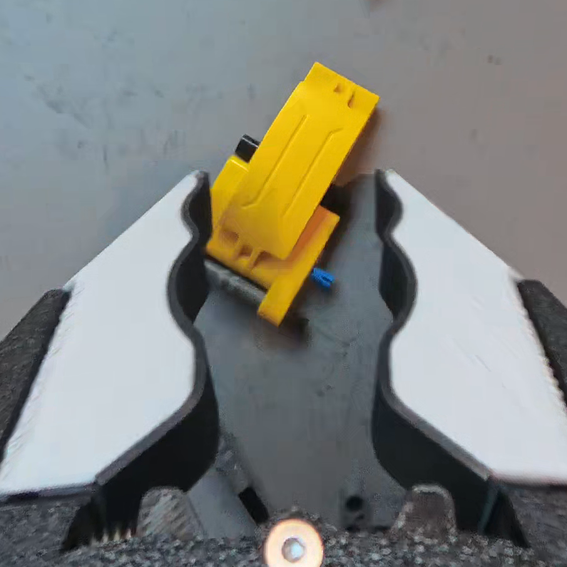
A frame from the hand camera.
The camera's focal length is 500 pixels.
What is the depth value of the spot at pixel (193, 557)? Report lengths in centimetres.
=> 5.5 cm
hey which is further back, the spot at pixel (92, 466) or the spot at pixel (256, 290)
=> the spot at pixel (256, 290)
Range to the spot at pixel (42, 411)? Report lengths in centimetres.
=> 7.3 cm
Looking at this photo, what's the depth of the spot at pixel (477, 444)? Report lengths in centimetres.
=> 6.9 cm
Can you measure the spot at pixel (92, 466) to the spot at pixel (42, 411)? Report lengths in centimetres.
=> 1.3 cm
